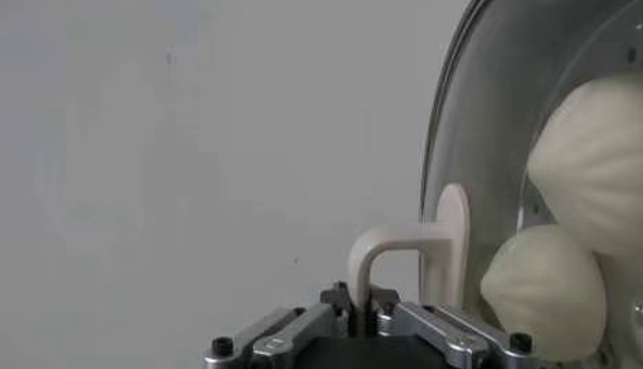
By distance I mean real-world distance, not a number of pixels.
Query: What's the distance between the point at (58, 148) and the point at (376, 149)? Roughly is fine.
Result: 36 centimetres
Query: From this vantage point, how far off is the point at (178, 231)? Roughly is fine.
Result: 52 centimetres
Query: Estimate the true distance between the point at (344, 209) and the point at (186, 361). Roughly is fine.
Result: 26 centimetres
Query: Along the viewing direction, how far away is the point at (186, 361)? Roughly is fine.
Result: 54 centimetres
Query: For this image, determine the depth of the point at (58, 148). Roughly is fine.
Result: 51 centimetres
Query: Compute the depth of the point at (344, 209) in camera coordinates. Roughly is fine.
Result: 52 centimetres
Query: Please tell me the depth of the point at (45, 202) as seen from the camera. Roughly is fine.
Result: 52 centimetres
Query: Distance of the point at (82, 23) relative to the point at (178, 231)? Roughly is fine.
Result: 25 centimetres
